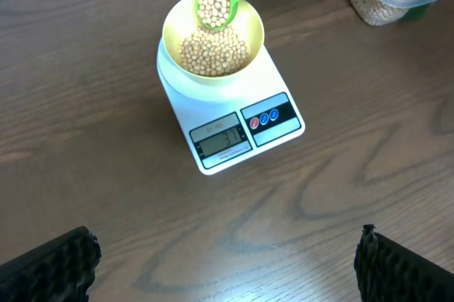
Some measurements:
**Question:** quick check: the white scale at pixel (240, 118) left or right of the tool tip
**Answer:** right

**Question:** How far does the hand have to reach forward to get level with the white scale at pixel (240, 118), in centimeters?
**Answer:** 26.9

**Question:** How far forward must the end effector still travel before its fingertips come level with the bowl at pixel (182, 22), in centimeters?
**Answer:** 30.5

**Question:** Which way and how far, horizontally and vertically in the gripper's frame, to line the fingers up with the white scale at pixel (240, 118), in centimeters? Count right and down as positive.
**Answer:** (1.3, 4.7)

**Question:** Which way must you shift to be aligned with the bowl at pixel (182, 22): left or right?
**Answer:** left

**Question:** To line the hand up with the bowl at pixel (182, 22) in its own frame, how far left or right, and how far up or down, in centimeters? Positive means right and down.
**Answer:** (-6.0, -6.8)

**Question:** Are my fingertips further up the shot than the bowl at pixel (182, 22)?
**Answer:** no

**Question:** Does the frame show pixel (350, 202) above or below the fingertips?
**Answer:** above

